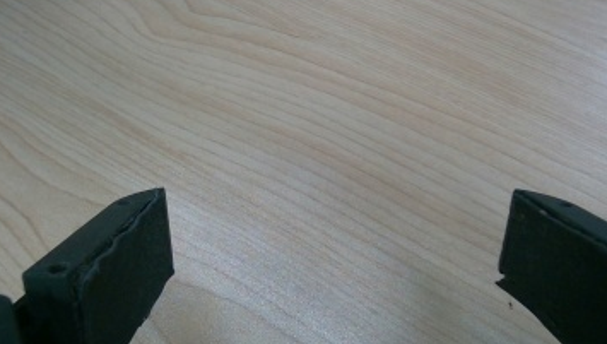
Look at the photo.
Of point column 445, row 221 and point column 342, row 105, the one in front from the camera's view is point column 445, row 221.
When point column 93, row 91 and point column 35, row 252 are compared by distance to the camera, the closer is point column 35, row 252.
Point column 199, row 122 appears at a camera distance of 153 mm.
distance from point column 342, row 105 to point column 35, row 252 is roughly 125 mm
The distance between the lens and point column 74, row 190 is 133 mm.
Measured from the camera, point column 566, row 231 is 66 mm away.
